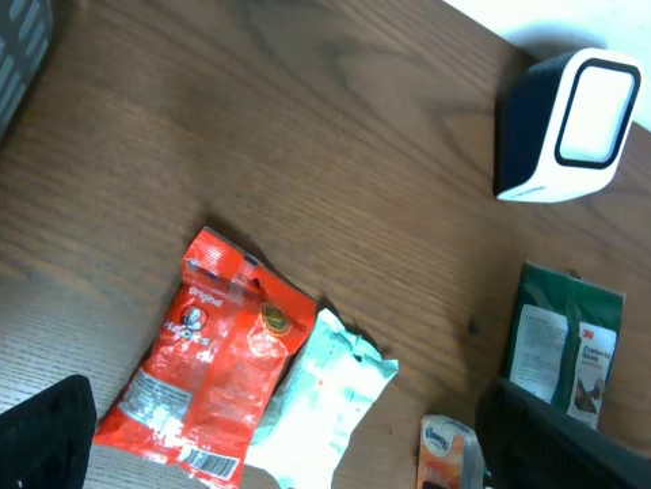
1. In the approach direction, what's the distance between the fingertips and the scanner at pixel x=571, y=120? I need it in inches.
It's 11.5 in.
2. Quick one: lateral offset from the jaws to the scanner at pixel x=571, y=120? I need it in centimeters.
Looks like 23.5 cm to the right.
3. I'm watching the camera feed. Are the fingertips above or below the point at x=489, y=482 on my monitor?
The fingertips appear above the point at x=489, y=482 in the camera image.
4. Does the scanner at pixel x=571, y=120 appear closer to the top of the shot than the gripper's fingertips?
Yes.
